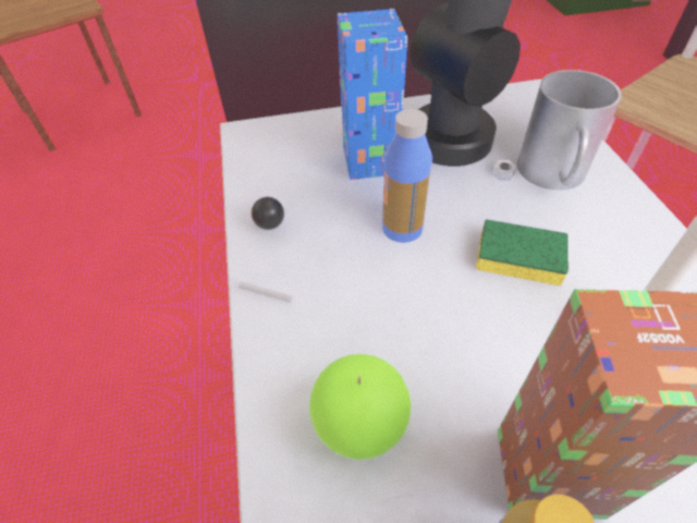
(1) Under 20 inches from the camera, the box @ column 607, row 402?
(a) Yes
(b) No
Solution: a
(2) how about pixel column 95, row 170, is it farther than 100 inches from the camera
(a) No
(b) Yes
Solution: a
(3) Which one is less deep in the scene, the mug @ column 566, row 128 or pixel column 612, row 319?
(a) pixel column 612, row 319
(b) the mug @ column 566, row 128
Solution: a
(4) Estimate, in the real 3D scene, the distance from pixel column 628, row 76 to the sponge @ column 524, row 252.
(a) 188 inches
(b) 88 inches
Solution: b
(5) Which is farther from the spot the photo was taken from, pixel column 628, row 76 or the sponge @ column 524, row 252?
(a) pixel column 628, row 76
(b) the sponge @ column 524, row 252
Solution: a
